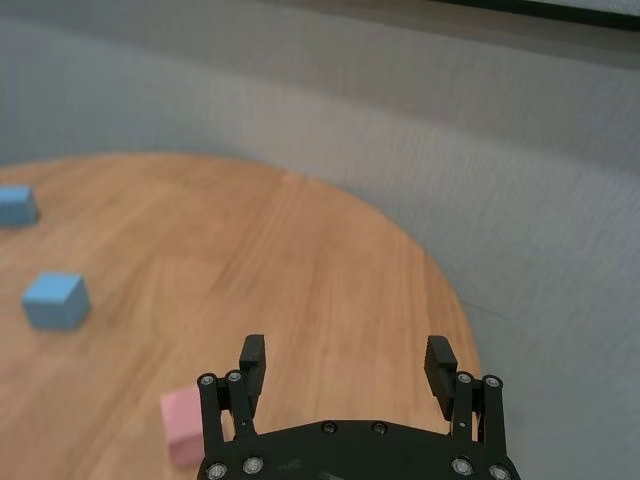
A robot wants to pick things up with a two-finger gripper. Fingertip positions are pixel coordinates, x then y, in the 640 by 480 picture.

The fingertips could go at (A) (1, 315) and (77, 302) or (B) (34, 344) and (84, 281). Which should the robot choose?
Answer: B

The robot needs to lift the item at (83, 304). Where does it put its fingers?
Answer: [[16, 305], [102, 315]]

